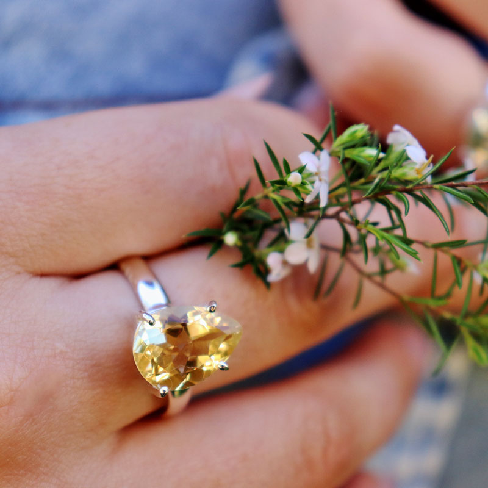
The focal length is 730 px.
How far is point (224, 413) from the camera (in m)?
0.10
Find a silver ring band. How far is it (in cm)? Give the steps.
Pixel: (151, 305)
Endpoints: (135, 256), (178, 412)
Size in the image = √((178 − 135)² + (412 − 256)²) = 162 px
Actual size ≈ 2.0 cm
Distance = focal length × actual size / size in the image = 730 × 2.0 / 162 = 9.0 cm
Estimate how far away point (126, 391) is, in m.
0.09
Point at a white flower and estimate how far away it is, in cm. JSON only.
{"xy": [411, 150], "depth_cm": 7.6}
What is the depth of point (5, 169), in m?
0.09
